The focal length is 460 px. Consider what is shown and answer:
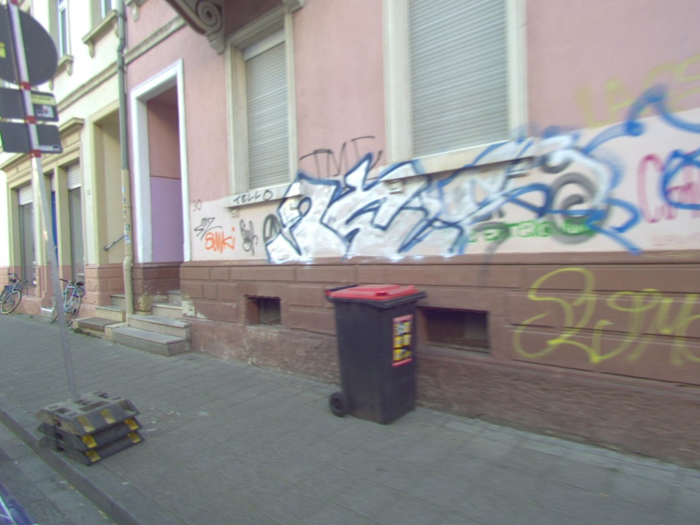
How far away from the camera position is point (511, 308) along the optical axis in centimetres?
337

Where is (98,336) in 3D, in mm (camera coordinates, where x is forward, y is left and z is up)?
(7904, 4286, -1230)

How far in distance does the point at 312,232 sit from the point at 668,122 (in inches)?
125

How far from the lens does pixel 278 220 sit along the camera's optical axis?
5229 mm

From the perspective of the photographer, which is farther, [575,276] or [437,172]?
[437,172]

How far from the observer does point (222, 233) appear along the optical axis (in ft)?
19.6

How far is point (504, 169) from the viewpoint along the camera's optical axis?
11.3 ft

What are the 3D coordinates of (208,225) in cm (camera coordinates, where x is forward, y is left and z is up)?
(624, 190, 49)

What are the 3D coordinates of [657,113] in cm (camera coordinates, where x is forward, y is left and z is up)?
(280, -190, 90)

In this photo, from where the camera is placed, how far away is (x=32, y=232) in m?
11.7

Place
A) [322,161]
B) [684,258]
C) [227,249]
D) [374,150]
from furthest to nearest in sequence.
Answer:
[227,249] → [322,161] → [374,150] → [684,258]

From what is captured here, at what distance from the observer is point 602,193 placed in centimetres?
302

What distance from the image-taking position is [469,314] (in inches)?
150

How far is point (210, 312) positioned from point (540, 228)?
433 centimetres

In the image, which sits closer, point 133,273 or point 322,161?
point 322,161

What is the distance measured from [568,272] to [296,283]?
277cm

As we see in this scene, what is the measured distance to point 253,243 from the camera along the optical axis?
560cm

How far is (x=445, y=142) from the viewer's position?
3964 mm

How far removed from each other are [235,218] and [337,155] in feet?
6.10

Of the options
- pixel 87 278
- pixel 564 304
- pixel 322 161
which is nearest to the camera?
pixel 564 304

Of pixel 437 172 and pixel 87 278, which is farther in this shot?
pixel 87 278

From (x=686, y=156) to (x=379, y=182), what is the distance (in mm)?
2323

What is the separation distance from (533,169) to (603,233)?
644 mm
